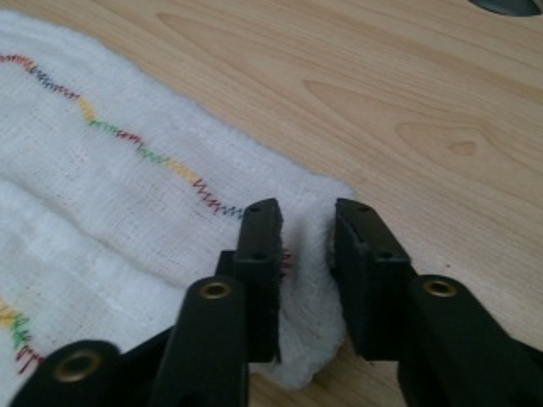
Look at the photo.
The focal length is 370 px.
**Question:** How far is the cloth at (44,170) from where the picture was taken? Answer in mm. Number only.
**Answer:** 108

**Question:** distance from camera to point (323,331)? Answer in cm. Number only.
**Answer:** 8

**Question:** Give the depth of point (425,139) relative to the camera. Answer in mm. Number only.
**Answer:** 130

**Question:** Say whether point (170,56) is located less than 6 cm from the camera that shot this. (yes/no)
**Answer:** no

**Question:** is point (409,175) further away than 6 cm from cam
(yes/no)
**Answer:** yes

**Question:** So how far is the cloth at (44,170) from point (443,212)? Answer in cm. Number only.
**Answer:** 12

